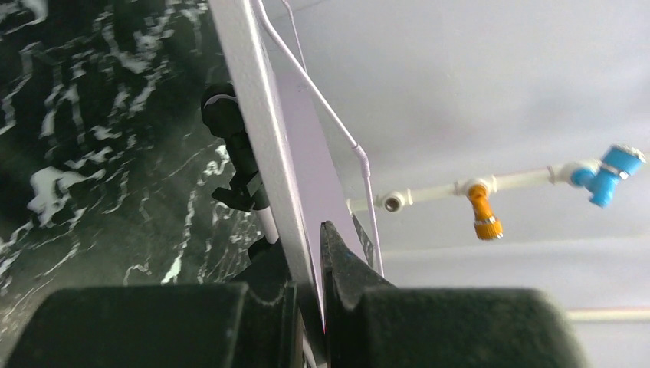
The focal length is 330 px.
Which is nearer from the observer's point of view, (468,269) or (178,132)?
(178,132)

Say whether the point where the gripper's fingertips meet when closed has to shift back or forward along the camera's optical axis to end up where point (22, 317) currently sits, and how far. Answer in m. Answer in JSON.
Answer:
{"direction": "forward", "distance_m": 0.053}

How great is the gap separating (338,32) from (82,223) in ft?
1.338

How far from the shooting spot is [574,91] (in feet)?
1.728

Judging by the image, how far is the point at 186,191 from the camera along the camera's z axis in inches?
13.53

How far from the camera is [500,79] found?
1.714 feet

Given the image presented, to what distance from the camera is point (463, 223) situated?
878 mm

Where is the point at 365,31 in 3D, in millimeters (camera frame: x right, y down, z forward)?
(67, -227, 482)

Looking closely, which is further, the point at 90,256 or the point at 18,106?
the point at 90,256

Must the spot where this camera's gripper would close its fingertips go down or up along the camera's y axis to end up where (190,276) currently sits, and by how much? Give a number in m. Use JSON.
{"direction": "down", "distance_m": 0.072}

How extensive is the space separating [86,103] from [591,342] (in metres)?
1.001

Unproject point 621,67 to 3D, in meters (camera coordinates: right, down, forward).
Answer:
(0.449, -0.179, 0.487)

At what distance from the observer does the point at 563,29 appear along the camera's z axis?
0.452m

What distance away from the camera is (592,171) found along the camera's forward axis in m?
0.477

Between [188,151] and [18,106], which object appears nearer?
[18,106]

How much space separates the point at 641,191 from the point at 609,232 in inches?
6.99

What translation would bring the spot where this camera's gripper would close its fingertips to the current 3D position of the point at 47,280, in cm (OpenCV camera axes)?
(-17.7, 4.4, 6.7)

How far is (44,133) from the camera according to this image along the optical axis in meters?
0.227

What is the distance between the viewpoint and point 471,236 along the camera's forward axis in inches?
36.53

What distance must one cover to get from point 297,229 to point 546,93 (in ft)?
2.003

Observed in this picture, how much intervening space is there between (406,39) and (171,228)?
408 millimetres

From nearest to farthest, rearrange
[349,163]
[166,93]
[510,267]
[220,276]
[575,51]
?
[166,93], [220,276], [575,51], [349,163], [510,267]

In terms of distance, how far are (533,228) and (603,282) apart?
185 mm

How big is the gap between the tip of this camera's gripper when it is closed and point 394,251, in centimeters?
95.9

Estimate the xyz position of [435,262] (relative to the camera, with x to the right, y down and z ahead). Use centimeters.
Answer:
(34.8, 22.5, 98.6)

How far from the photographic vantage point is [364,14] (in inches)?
18.23

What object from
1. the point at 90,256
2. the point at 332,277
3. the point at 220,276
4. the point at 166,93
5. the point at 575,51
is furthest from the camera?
the point at 575,51
